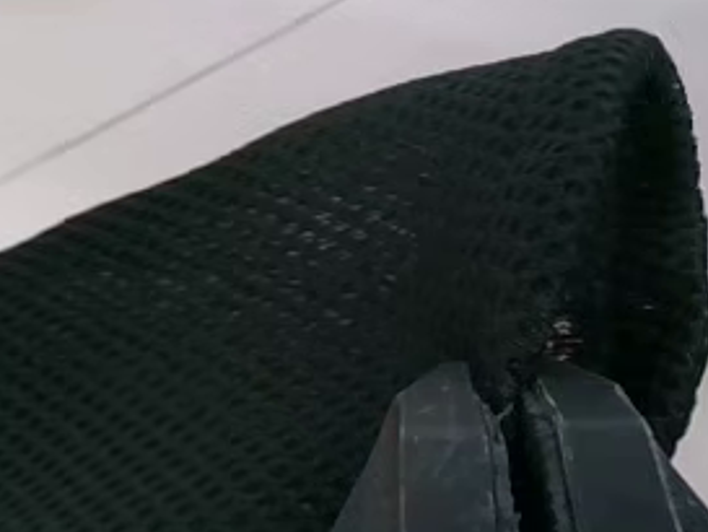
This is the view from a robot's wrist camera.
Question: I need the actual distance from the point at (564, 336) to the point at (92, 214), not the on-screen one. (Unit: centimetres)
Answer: 10.3cm

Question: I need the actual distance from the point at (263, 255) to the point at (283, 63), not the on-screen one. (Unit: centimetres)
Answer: 19.9cm

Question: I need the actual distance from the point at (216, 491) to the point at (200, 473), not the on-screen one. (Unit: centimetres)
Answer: 0.5cm

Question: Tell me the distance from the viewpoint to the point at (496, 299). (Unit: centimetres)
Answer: 9.8cm

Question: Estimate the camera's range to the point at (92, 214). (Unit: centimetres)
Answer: 17.4cm

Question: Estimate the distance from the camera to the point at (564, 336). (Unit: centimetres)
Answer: 9.5cm

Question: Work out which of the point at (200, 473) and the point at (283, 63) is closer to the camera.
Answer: The point at (200, 473)

